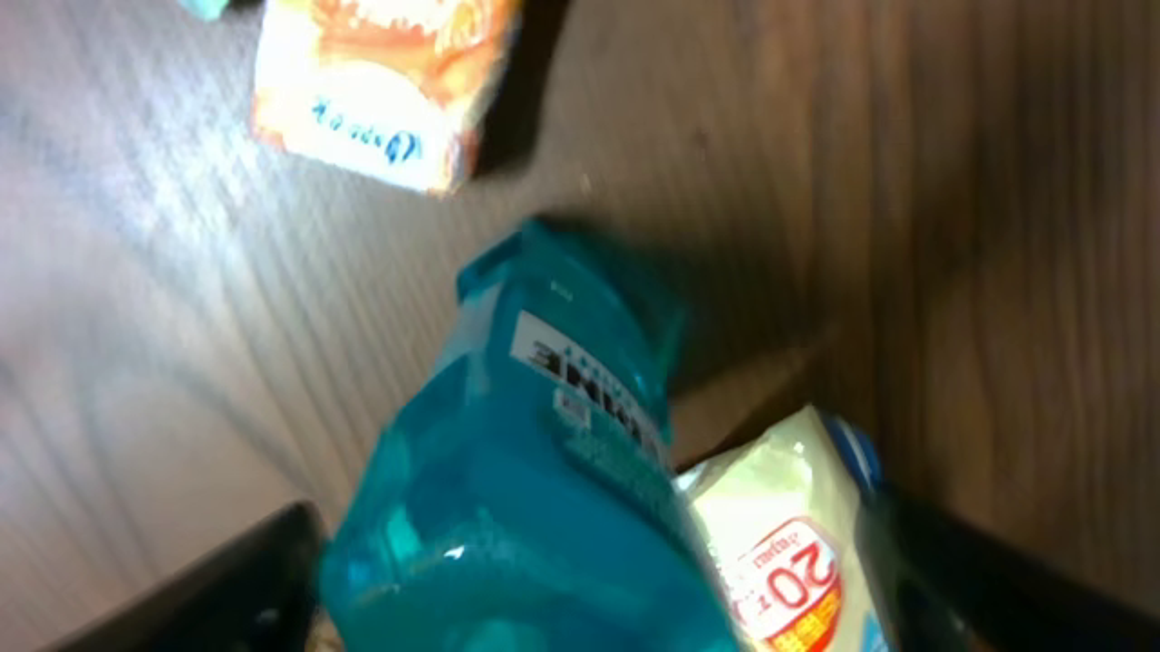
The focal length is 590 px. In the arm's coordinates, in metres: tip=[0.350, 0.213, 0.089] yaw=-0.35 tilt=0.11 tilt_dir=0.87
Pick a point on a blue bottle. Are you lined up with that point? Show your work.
Blue bottle: pixel (517, 544)
Spot straight below the gripper: (573, 538)
Offset right in the image: about -0.008 m
Offset up in the image: about 0.015 m
Image right, in the arm's axes = (cos(yaw), sin(yaw)) = (cos(-0.35), sin(-0.35)) = (0.939, -0.343)
Image up, in the arm's axes = (-sin(yaw), cos(yaw)) = (0.343, 0.939)
Move = offset right * image right + offset up * image up = -0.008 * (0.939, -0.343) + 0.015 * (0.343, 0.939) = (-0.002, 0.017) m
Target = tip + move = (0.350, 0.213) + (-0.002, 0.017) = (0.348, 0.230) m
Length of the move = sqrt((-0.002)^2 + 0.017^2) = 0.017 m
Lined up (within 0.02 m)? 0.017 < 0.02, so yes
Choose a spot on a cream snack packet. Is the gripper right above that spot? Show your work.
Cream snack packet: pixel (376, 75)
Spot straight below the gripper: (573, 538)
Offset right in the image: about -0.043 m
Offset up in the image: about 0.075 m
Image right, in the arm's axes = (cos(yaw), sin(yaw)) = (cos(-0.35), sin(-0.35)) = (0.939, -0.343)
Image up, in the arm's axes = (-sin(yaw), cos(yaw)) = (0.343, 0.939)
Move = offset right * image right + offset up * image up = -0.043 * (0.939, -0.343) + 0.075 * (0.343, 0.939) = (-0.015, 0.085) m
Target = tip + move = (0.350, 0.213) + (-0.015, 0.085) = (0.335, 0.298) m
Length of the move = sqrt((-0.015)^2 + 0.085^2) = 0.086 m
Lined up (within 0.02 m)? 0.086 >= 0.02, so no
